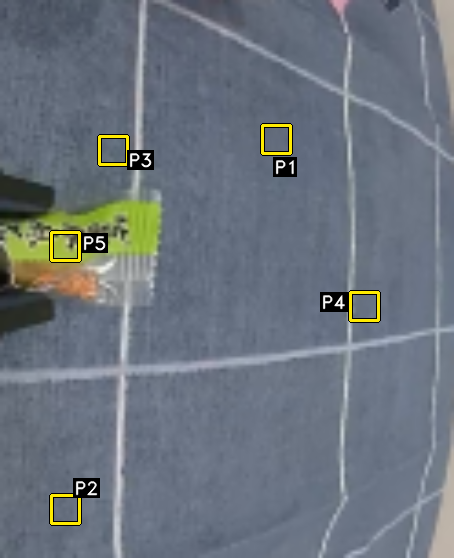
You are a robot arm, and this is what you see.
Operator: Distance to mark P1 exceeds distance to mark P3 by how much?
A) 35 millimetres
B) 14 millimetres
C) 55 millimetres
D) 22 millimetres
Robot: C) 55 millimetres
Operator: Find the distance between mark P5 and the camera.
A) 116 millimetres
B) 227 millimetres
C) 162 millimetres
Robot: A) 116 millimetres
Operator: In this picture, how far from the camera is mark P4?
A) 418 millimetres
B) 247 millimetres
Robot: B) 247 millimetres
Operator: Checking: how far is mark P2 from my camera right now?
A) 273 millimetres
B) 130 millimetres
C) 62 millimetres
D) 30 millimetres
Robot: B) 130 millimetres
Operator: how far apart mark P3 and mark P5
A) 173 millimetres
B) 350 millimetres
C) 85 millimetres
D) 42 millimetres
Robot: D) 42 millimetres
